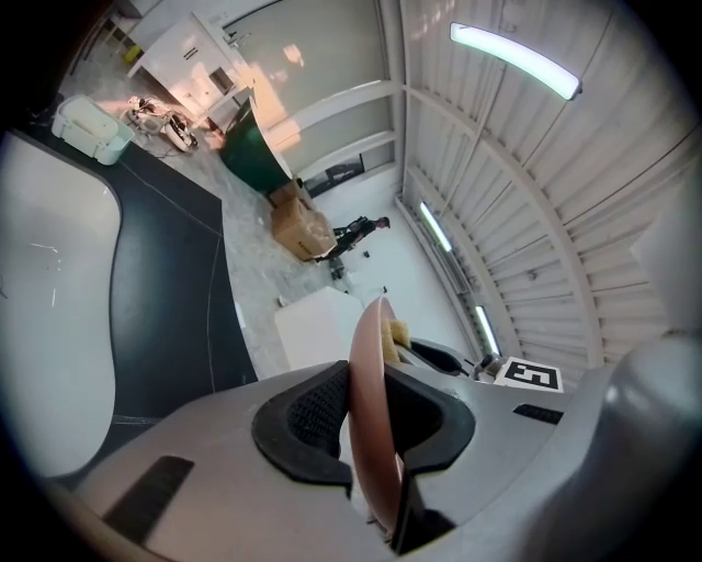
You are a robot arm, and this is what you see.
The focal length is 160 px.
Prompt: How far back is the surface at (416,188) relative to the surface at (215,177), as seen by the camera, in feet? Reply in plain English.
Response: My estimate is 8.3 ft.

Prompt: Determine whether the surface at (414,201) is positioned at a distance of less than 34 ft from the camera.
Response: Yes

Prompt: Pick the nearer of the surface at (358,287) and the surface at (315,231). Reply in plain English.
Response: The surface at (315,231) is the nearer one.

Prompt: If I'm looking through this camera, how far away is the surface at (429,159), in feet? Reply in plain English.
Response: Somewhere near 8.7 ft.

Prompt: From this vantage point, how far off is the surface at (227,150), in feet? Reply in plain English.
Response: Depth: 4.3 ft.

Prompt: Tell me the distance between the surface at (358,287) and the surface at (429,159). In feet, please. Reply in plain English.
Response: Somewhere around 11.1 ft.

